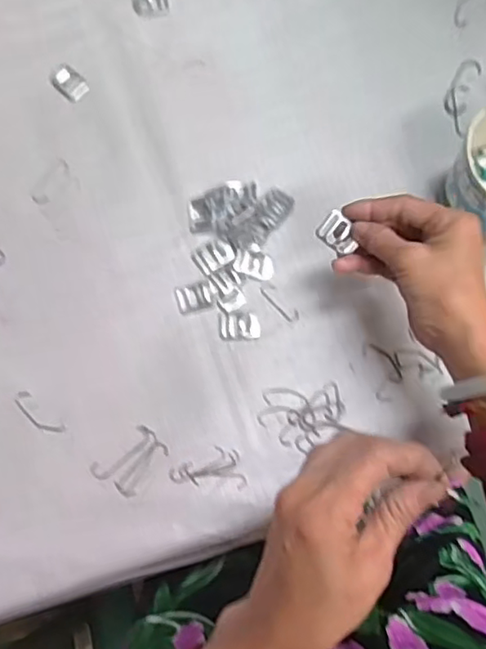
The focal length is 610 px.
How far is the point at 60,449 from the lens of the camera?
46.3 centimetres

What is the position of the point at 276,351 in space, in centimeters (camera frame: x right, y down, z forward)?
(2.7, 2.3, 48.6)

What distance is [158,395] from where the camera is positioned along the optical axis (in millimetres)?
477

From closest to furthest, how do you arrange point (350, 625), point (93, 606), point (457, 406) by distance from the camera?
point (350, 625), point (457, 406), point (93, 606)

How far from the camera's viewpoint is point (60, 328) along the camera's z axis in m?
0.493

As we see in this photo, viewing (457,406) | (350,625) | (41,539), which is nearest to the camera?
(350,625)

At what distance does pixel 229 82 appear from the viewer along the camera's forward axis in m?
0.559

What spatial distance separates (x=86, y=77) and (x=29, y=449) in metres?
0.330

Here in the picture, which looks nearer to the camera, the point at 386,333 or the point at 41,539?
the point at 41,539

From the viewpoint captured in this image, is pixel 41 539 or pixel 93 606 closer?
pixel 41 539

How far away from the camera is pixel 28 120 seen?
54.8cm

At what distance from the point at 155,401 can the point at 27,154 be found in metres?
0.245

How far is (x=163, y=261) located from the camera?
511 mm

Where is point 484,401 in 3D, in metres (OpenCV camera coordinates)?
(0.147, 0.047, 0.369)

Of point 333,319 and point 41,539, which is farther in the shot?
point 333,319

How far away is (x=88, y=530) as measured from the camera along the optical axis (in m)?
0.449

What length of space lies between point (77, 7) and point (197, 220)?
24.2 centimetres

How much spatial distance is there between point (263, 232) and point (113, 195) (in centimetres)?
13.3

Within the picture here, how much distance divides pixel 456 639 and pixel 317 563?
0.392m

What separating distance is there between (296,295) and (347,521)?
25.7 centimetres

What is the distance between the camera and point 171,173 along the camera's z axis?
0.534m

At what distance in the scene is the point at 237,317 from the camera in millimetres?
493

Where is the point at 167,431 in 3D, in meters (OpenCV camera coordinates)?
(-0.058, 0.083, 0.468)
